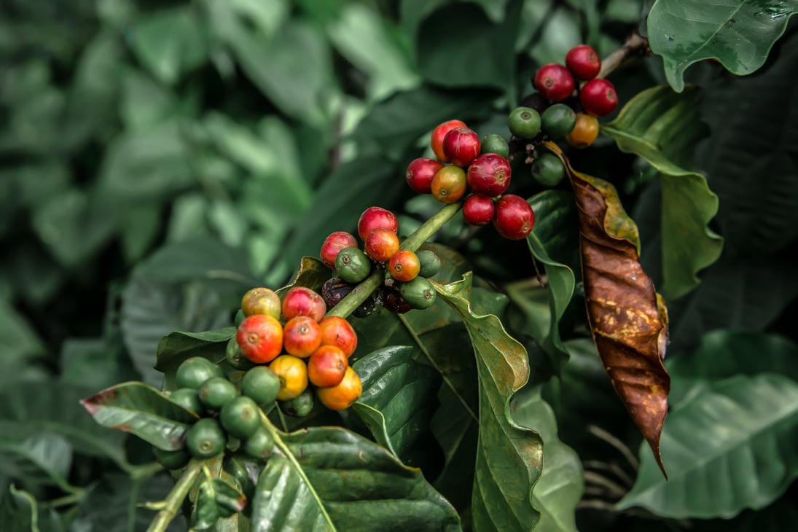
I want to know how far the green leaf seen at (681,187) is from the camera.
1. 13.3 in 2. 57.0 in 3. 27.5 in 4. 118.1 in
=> 1
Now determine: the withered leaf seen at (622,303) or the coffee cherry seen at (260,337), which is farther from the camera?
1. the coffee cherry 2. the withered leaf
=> 2
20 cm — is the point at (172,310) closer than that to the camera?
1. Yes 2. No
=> 2
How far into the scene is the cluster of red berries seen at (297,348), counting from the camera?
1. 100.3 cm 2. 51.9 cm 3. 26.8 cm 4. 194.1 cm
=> 3
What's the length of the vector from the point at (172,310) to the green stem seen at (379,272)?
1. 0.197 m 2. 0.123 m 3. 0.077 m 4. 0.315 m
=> 1
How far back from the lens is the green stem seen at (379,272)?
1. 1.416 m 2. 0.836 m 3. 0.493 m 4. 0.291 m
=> 4
